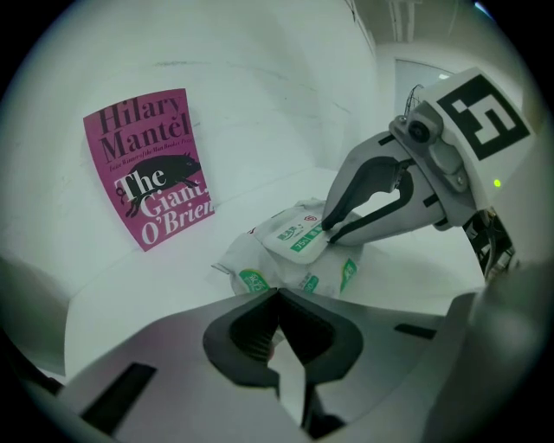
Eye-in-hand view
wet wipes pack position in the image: [275, 262]
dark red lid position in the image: Not visible.
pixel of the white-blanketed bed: No white-blanketed bed in this image.
